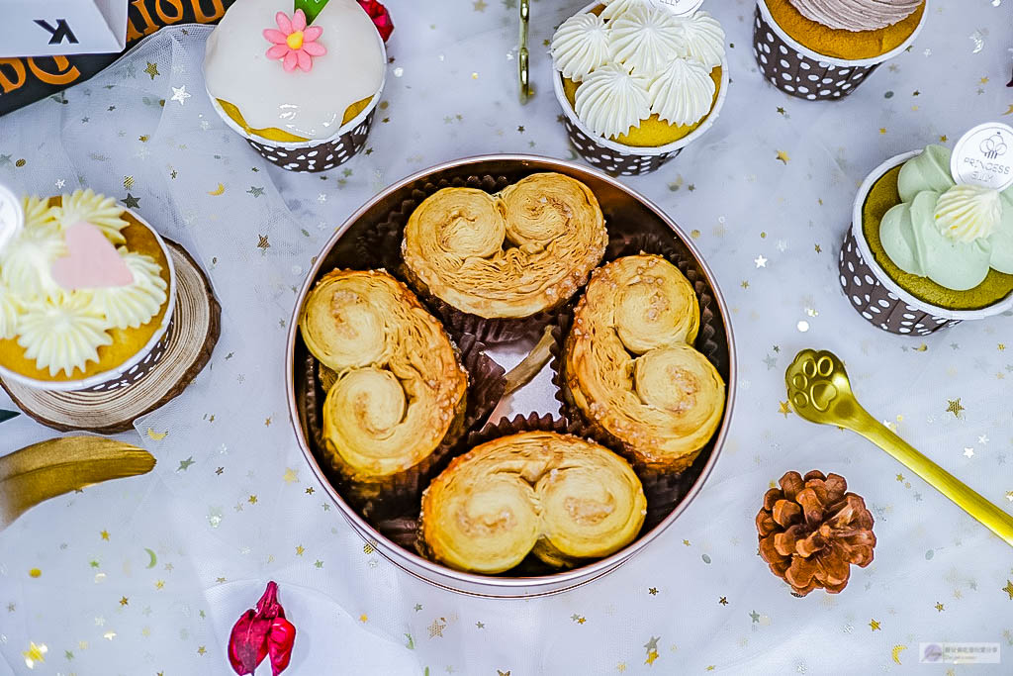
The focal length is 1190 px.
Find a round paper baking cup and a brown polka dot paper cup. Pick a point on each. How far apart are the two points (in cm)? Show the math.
Round paper baking cup: at (314, 148), depth: about 43.7 cm
Brown polka dot paper cup: at (624, 153), depth: about 43.8 cm
Difference across the image: about 11.4 cm
Depth difference = 43.8 - 43.7 = 0.1 cm
Straight-line distance = sqrt(difference across the image^2 + depth difference^2) = sqrt(11.4^2 + 0.1^2) = 11.4 cm
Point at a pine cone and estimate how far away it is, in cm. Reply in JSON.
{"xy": [814, 532], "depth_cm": 42.9}
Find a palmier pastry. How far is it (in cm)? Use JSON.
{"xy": [382, 379], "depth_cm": 39.2}
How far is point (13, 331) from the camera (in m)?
0.38
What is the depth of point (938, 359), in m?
0.47
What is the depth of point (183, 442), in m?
0.45
